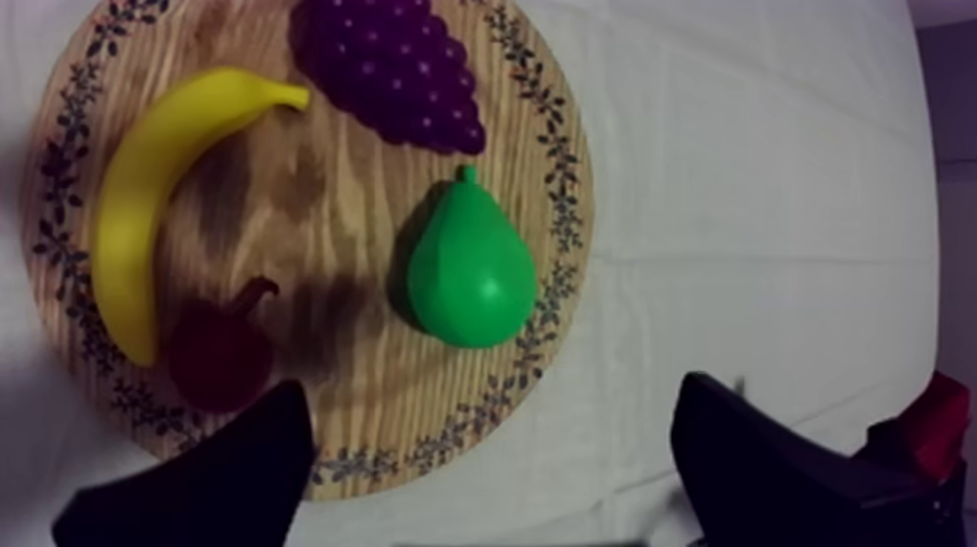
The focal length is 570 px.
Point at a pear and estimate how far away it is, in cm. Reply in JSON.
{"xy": [467, 277], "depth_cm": 26.3}
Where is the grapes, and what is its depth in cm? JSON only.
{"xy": [394, 67], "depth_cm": 25.2}
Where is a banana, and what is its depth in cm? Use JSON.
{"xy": [153, 189], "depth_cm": 21.2}
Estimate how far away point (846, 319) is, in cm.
56.5
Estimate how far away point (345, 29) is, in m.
0.242
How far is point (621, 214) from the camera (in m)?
0.383
